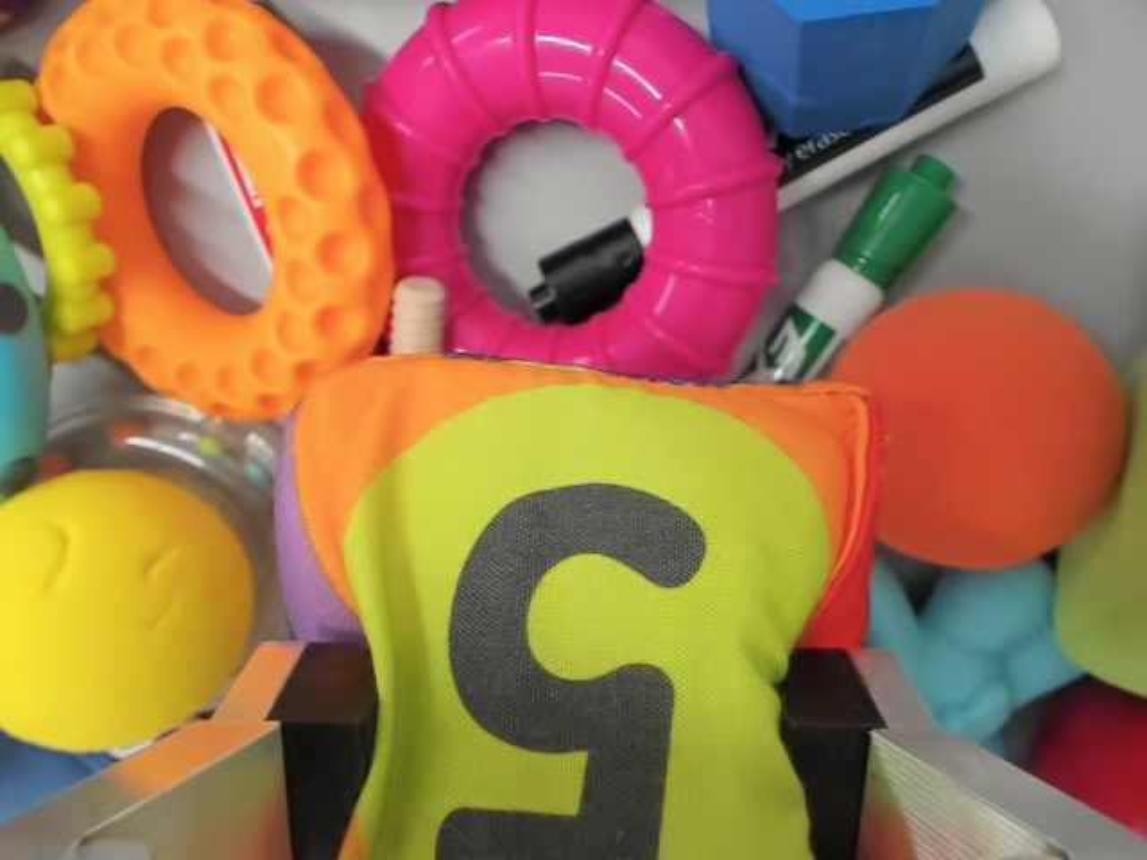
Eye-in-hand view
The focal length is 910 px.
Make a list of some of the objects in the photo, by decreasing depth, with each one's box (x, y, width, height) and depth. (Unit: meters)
1. light blue rubber toy: [867, 561, 215, 193]; 0.212 m
2. green marker: [749, 156, 206, 227]; 0.198 m
3. yellow ball: [0, 471, 254, 280]; 0.183 m
4. yellow ring toy: [0, 81, 115, 281]; 0.182 m
5. orange ring toy: [38, 0, 354, 421]; 0.176 m
6. orange ball: [833, 287, 294, 283]; 0.173 m
7. pink ring toy: [364, 0, 416, 380]; 0.169 m
8. blue plastic block: [706, 0, 278, 138]; 0.161 m

